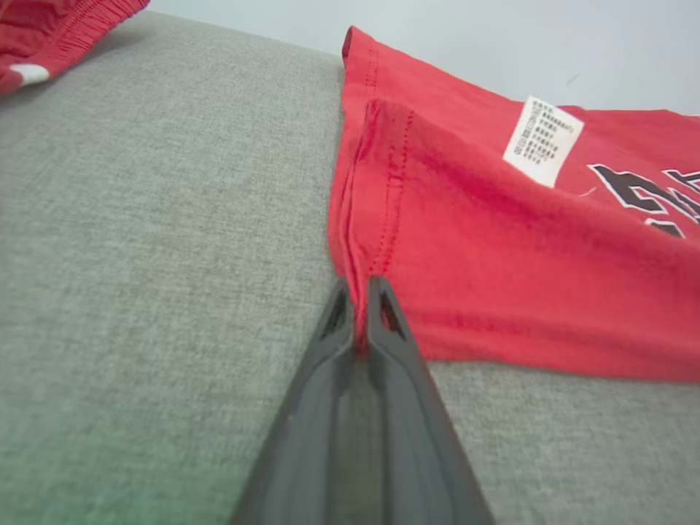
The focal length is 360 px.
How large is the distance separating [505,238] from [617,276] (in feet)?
0.133

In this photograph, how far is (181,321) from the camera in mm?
82

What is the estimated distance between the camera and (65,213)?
94 mm

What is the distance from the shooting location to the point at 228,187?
0.113m

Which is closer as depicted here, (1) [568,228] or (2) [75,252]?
(2) [75,252]

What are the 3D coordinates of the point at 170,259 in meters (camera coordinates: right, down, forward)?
(-0.046, -0.001, 0.092)

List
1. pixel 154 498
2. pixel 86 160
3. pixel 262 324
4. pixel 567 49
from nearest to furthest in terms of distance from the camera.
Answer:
pixel 154 498
pixel 262 324
pixel 86 160
pixel 567 49

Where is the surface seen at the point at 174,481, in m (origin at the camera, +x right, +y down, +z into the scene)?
(-0.032, 0.040, 0.064)

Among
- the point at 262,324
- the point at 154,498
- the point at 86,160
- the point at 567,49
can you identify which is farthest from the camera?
the point at 567,49

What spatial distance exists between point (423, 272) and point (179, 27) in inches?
8.58

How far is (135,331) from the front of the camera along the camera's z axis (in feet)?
0.258

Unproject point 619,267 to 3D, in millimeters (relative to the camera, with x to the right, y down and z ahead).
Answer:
(93, 2, 119)

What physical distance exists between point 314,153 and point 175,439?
104mm

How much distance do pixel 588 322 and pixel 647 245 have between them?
4.1 cm

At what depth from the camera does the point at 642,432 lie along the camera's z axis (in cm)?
9.0

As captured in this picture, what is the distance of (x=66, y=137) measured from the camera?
0.114m

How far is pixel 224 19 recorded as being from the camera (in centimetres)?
37.4

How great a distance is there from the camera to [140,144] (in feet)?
0.387

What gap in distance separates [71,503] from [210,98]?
0.471ft

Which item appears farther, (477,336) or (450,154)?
(450,154)

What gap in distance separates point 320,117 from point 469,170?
7.4cm

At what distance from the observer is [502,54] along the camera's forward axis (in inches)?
16.00
